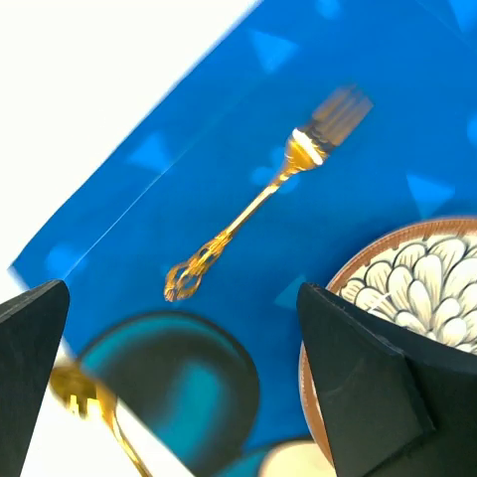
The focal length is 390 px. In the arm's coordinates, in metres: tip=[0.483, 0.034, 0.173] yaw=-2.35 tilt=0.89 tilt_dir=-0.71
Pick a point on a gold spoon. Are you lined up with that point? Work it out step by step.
Gold spoon: at (84, 395)
Going straight down, the gripper lands at: (208, 268)
Error right in the picture ≈ -0.096 m
Error up in the picture ≈ -0.099 m
Picture right, in the arm's axes = (cos(yaw), sin(yaw)) = (cos(-2.35), sin(-2.35)) = (-0.703, -0.711)
Picture up, in the arm's axes = (-sin(yaw), cos(yaw)) = (0.711, -0.703)
Move = error right * picture right + error up * picture up = -0.096 * (-0.703, -0.711) + (-0.099) * (0.711, -0.703) = (-0.003, 0.138) m
Goal = tip + move = (0.483, 0.034) + (-0.003, 0.138) = (0.480, 0.172) m
Length of the move = sqrt((-0.003)^2 + 0.138^2) = 0.138 m
Lined up (within 0.02 m)? 0.138 >= 0.02, so no
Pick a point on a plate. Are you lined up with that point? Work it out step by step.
Plate: at (440, 278)
Going straight down, the gripper lands at: (208, 268)
Error right in the picture ≈ 0.165 m
Error up in the picture ≈ -0.005 m
Picture right, in the arm's axes = (cos(yaw), sin(yaw)) = (cos(-2.35), sin(-2.35)) = (-0.703, -0.711)
Picture up, in the arm's axes = (-sin(yaw), cos(yaw)) = (0.711, -0.703)
Move = error right * picture right + error up * picture up = 0.165 * (-0.703, -0.711) + (-0.005) * (0.711, -0.703) = (-0.120, -0.114) m
Goal = tip + move = (0.483, 0.034) + (-0.120, -0.114) = (0.363, -0.080) m
Length of the move = sqrt((-0.120)^2 + (-0.114)^2) = 0.166 m
Lined up (within 0.02 m)? 0.166 >= 0.02, so no
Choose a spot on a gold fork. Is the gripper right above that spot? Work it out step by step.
Gold fork: at (312, 143)
Going straight down, the gripper lands at: (208, 268)
Error right in the picture ≈ 0.077 m
Error up in the picture ≈ 0.093 m
Picture right, in the arm's axes = (cos(yaw), sin(yaw)) = (cos(-2.35), sin(-2.35)) = (-0.703, -0.711)
Picture up, in the arm's axes = (-sin(yaw), cos(yaw)) = (0.711, -0.703)
Move = error right * picture right + error up * picture up = 0.077 * (-0.703, -0.711) + 0.093 * (0.711, -0.703) = (0.012, -0.120) m
Goal = tip + move = (0.483, 0.034) + (0.012, -0.120) = (0.495, -0.086) m
Length of the move = sqrt(0.012^2 + (-0.120)^2) = 0.121 m
Lined up (within 0.02 m)? 0.121 >= 0.02, so no
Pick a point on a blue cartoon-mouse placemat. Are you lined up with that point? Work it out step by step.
Blue cartoon-mouse placemat: at (204, 367)
Going straight down, the gripper lands at: (208, 268)
Error right in the picture ≈ -0.003 m
Error up in the picture ≈ -0.077 m
Picture right, in the arm's axes = (cos(yaw), sin(yaw)) = (cos(-2.35), sin(-2.35)) = (-0.703, -0.711)
Picture up, in the arm's axes = (-sin(yaw), cos(yaw)) = (0.711, -0.703)
Move = error right * picture right + error up * picture up = -0.003 * (-0.703, -0.711) + (-0.077) * (0.711, -0.703) = (-0.053, 0.056) m
Goal = tip + move = (0.483, 0.034) + (-0.053, 0.056) = (0.430, 0.090) m
Length of the move = sqrt((-0.053)^2 + 0.056^2) = 0.077 m
Lined up (within 0.02 m)? 0.077 >= 0.02, so no
